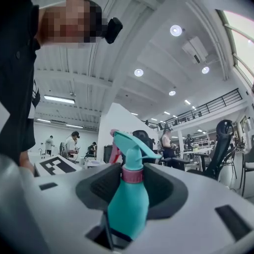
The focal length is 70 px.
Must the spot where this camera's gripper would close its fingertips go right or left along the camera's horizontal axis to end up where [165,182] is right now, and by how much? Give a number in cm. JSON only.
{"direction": "right", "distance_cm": 3.7}

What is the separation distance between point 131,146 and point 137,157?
0.058 feet

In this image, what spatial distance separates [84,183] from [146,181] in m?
0.08

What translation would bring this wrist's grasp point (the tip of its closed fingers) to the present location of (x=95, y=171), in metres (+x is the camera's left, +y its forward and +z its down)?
(0.035, -0.035, -0.003)

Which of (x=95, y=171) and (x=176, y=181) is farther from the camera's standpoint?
(x=95, y=171)

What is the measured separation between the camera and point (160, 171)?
0.240 feet

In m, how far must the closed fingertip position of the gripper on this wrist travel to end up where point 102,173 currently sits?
0.04

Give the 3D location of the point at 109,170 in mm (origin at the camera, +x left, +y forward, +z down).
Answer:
(22, 82, 52)

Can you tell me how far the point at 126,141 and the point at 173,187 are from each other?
0.08 m

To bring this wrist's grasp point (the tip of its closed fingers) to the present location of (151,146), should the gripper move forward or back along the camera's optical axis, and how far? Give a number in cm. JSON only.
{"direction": "forward", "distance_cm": 85.8}

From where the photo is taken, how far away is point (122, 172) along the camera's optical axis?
0.10 metres

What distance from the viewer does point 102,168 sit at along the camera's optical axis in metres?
0.08

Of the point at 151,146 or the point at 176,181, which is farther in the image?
the point at 151,146

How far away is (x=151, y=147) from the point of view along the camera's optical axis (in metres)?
0.97

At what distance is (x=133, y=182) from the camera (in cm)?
9.3

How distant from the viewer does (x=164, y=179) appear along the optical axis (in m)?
0.06

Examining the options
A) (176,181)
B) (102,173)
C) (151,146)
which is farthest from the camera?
(151,146)

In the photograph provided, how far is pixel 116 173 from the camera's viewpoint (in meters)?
0.09

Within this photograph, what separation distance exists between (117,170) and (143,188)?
0.05 meters

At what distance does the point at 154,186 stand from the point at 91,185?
0.07 meters

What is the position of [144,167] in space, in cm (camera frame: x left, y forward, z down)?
(-2.5, 9.6, 5.6)

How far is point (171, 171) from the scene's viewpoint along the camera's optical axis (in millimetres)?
66

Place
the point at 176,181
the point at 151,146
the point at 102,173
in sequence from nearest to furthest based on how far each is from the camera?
the point at 176,181 → the point at 102,173 → the point at 151,146

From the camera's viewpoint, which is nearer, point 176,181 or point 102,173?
point 176,181

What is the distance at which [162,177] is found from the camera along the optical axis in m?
0.06

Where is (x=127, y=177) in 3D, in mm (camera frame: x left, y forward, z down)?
(0, 96, 73)

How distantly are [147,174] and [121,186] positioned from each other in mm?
45
